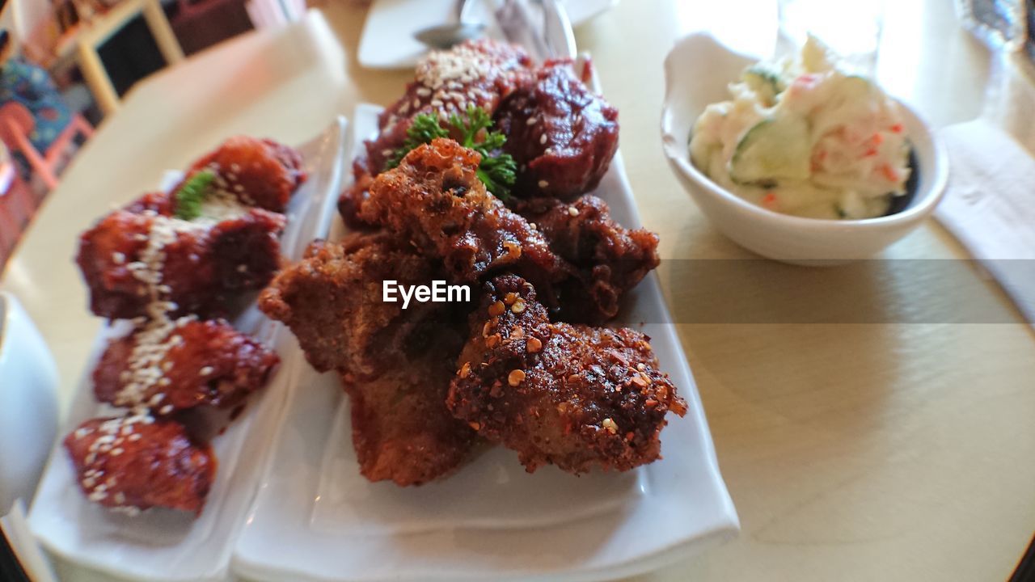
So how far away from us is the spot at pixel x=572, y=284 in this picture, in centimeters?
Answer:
29.6 cm
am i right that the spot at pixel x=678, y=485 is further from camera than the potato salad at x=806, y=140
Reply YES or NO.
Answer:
NO
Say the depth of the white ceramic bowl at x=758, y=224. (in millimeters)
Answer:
300 mm
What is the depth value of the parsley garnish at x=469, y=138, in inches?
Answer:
12.7 in
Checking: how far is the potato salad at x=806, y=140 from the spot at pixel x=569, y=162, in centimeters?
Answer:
9.4 cm
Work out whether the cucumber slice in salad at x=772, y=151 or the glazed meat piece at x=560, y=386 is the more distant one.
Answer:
The cucumber slice in salad
